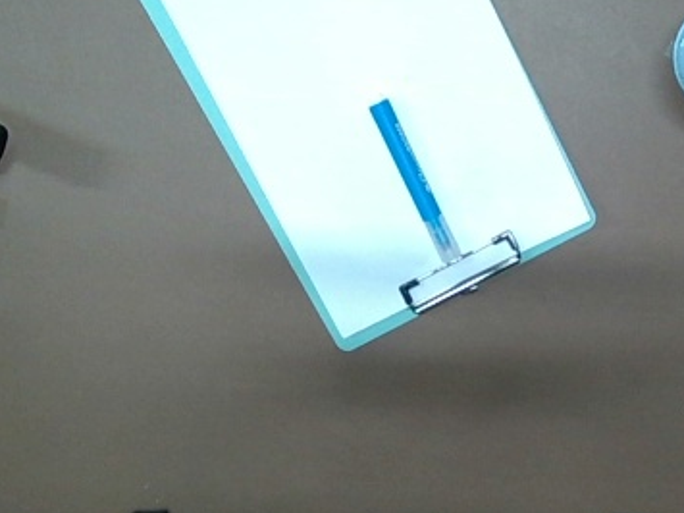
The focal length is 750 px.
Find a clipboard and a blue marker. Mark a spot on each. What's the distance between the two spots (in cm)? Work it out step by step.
Clipboard: pixel (338, 4), depth ~ 53.2 cm
Blue marker: pixel (386, 116), depth ~ 53.9 cm
Offset in the image plane ~ 8.6 cm
Depth offset = 53.9 - 53.2 = 0.7 cm
Distance = sqrt(offset in the image plane**2 + depth offset**2) = sqrt(8.6**2 + 0.7**2) = 8.6 cm
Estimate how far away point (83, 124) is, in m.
0.548
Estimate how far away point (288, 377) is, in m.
0.584
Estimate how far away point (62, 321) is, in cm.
57.6
